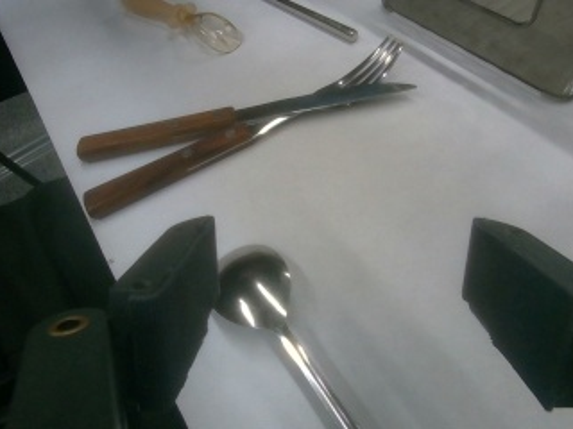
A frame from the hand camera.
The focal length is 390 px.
Is the point at x=339, y=256 nearer the camera than the point at x=163, y=142, or is it the reverse?
=> The point at x=339, y=256
Find the depth of the point at x=432, y=145. Give it in centimetres.
=> 20.7 cm
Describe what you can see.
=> A fork and a knife with wooden handles lie crossed on a white surface, with a shiny metal spoon nearer my open dark gripper jaws and a few other items at the far edge.
Determine the distance from the point at x=398, y=277 to the spot at x=262, y=299. Give it in centimetres.
=> 6.1 cm
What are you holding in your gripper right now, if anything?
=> My gripper is open and isn't holding anything.
Which is nearer to us in this shot, the point at x=76, y=258 or the spot at x=262, y=299?
=> The spot at x=262, y=299
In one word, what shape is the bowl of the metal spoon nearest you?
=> Oval
